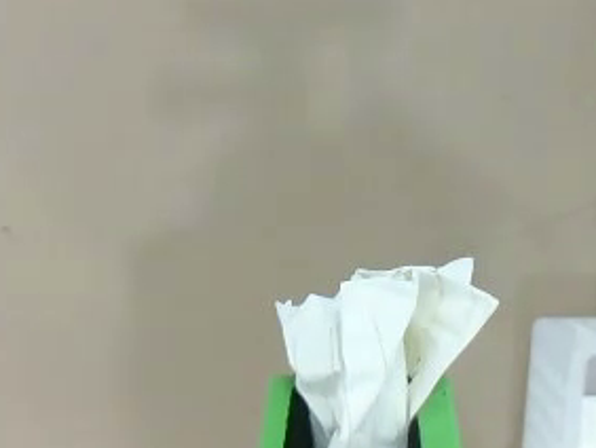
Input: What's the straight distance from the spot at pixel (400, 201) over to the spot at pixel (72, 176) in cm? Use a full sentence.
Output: From the spot at pixel (400, 201) to the spot at pixel (72, 176) it is 13.2 centimeters.
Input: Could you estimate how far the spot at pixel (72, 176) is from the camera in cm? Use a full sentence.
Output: The spot at pixel (72, 176) is at a depth of 30.1 centimeters.
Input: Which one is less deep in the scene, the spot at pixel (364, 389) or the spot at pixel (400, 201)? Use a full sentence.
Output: Of the spot at pixel (364, 389) and the spot at pixel (400, 201), the lower depth value goes to the spot at pixel (364, 389).
